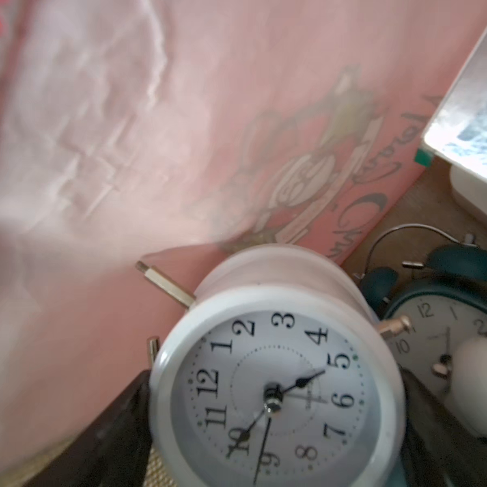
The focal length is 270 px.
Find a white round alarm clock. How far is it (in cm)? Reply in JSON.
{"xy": [278, 393], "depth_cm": 9.6}
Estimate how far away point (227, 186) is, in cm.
10.4
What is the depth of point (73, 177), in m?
0.071
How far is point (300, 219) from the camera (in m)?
0.142
